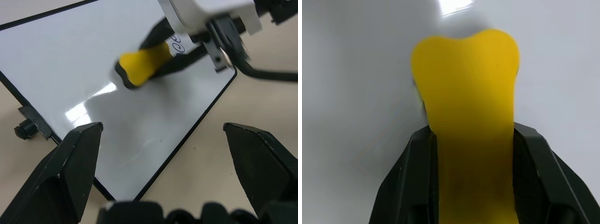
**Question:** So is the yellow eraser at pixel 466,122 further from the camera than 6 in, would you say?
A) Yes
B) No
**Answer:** B)

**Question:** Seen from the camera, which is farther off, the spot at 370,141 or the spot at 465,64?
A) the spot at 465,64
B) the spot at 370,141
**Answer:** B)

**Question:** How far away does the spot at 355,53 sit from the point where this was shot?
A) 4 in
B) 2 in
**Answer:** A)

